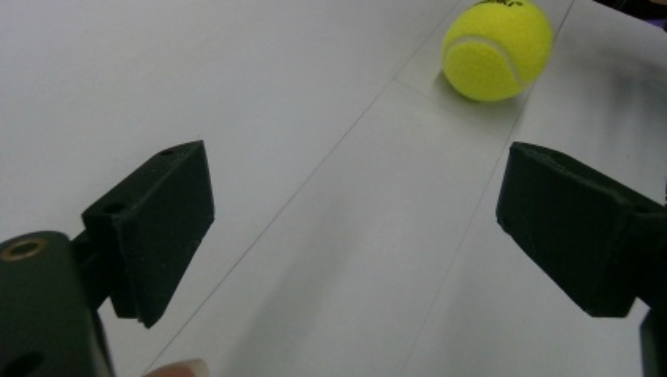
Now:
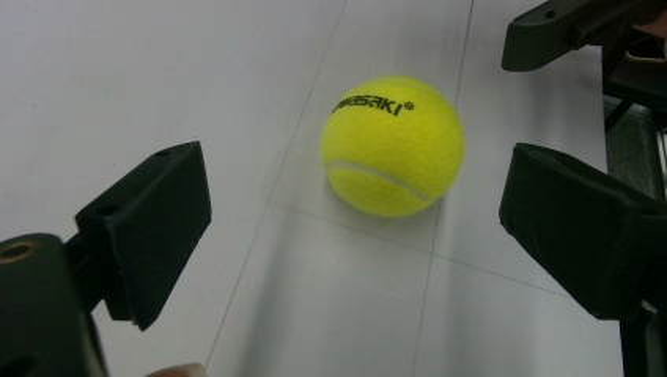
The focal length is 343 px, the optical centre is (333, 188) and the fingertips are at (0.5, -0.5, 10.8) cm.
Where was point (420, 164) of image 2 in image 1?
[520, 38]
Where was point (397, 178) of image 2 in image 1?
[501, 45]
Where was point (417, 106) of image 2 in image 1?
[525, 4]
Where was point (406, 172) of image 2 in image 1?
[509, 42]
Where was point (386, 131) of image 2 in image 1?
[501, 14]
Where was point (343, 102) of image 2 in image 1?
[477, 3]
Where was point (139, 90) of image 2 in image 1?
out of view
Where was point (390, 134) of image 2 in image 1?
[504, 16]
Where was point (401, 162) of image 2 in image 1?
[507, 33]
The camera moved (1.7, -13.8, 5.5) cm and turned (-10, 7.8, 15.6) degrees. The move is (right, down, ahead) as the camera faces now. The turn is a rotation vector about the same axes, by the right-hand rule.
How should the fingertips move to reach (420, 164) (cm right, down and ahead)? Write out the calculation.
Same point in image 1: (520, 38)
Lens distortion: small
Without the rotation = (520, 38) rotated by (10, -7.8, -15.6) degrees = (424, -71)
Parallax in y = -71 − 164 = -235 px
Pixels from centre = -71 − 188 = -259 px
Depth = (focal length × move down − pixels from centre × move ahead) / parallax = (343 × (-13.8) − (-259) × 5.5) / (-235) = (-4733.4 − (-1424.5)) / (-235) = -3308.9 / (-235) = 14.1 cm
Right of the camera = (x − centre x) × depth / focal length = (420 − 333) × 14.1 / 343 = 3.6 cm
Down from the camera = (y − centre y) × depth / focal length = (164 − 188) × 14.1 / 343 = -1.0 cm
From the fingertips = (right, down, depth) − fingertips = (3.6, -1.0, 14.1) − (0.5, -0.5, 10.8) = (3.1, -0.5, 3.3) cm
Between the fingers? no
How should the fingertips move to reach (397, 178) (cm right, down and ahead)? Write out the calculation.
Same point in image 1: (501, 45)
Lens distortion: small
Without the rotation = (501, 45) rotated by (10, -7.8, -15.6) degrees = (407, -59)
Parallax in y = -59 − 178 = -237 px
Pixels from centre = -59 − 188 = -247 px
Depth = (focal length × move down − pixels from centre × move ahead) / parallax = (343 × (-13.8) − (-247) × 5.5) / (-237) = (-4733.4 − (-1358.5)) / (-237) = -3374.9 / (-237) = 14.2 cm
Right of the camera = (x − centre x) × depth / focal length = (397 − 333) × 14.2 / 343 = 2.6 cm
Down from the camera = (y − centre y) × depth / focal length = (178 − 188) × 14.2 / 343 = -0.4 cm
From the fingertips = (right, down, depth) − fingertips = (2.6, -0.4, 14.2) − (0.5, -0.5, 10.8) = (2.1, 0.1, 3.4) cm
Between the fingers? no
